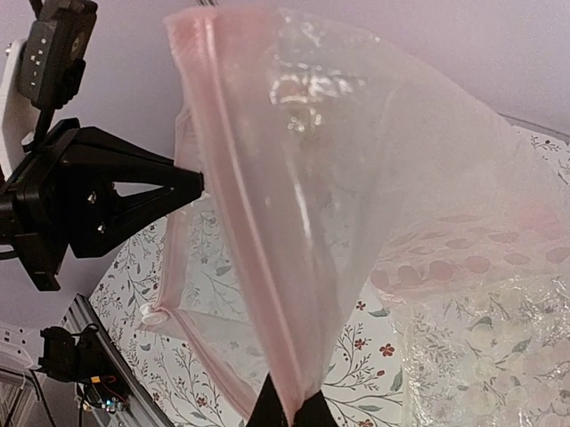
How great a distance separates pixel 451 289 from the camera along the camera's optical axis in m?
0.333

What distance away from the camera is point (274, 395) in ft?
0.224

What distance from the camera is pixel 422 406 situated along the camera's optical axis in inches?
10.85

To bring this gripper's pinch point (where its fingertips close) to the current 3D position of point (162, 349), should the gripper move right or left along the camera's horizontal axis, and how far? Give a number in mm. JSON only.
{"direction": "left", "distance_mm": 207}

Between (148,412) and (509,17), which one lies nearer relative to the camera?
(509,17)

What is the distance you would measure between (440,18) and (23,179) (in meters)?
0.544

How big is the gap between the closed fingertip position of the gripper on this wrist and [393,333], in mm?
292

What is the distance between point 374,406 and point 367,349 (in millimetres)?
73

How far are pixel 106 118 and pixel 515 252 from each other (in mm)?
749

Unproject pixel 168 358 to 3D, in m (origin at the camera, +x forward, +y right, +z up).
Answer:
(0.428, -0.190, -0.238)

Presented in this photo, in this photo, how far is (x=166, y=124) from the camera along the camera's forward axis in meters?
0.665

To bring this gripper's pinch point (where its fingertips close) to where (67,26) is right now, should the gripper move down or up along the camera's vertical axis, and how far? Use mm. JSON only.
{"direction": "up", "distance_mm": 131}

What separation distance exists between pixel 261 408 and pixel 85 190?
0.440ft

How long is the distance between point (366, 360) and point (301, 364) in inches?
11.76

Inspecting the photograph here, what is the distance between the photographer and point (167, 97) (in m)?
0.641

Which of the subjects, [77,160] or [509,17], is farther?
[509,17]

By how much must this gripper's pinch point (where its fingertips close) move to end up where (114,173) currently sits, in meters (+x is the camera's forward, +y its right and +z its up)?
(0.046, -0.090, 0.072)

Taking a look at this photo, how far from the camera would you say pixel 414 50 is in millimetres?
458

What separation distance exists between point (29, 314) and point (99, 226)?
66.3 cm

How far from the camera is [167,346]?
1.446 feet

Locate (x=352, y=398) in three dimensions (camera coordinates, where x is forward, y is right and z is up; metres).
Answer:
(0.311, 0.079, -0.224)

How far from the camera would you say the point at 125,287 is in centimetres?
54.7

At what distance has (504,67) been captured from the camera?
0.367 meters

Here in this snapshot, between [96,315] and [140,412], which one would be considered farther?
[96,315]

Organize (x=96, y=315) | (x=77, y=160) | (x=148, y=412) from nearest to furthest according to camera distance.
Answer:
(x=77, y=160) → (x=148, y=412) → (x=96, y=315)

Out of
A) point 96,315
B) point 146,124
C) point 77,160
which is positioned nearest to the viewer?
point 77,160

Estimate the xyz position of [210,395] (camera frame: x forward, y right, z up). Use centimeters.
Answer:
(37.3, -10.9, -26.3)
